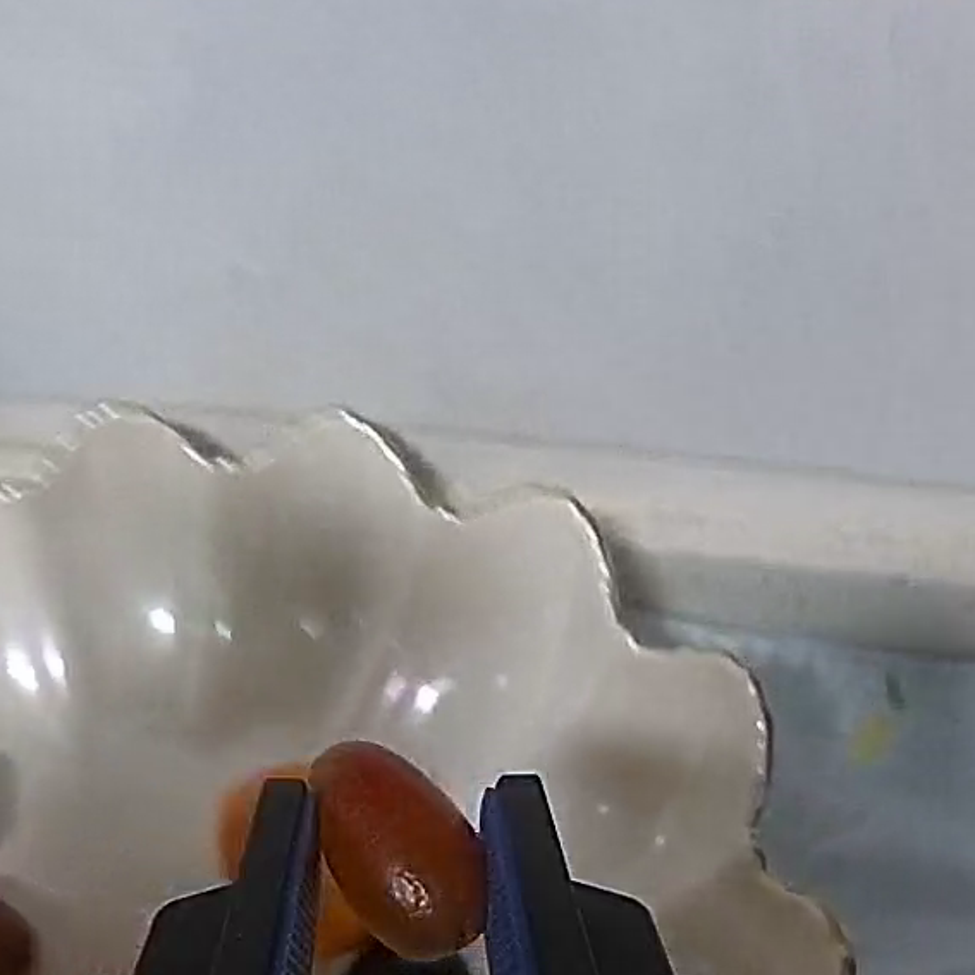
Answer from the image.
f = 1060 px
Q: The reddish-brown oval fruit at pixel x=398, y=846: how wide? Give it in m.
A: 0.016 metres
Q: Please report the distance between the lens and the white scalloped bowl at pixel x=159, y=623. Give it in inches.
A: 11.1 inches
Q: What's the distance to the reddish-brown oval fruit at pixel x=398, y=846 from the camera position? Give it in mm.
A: 116 millimetres
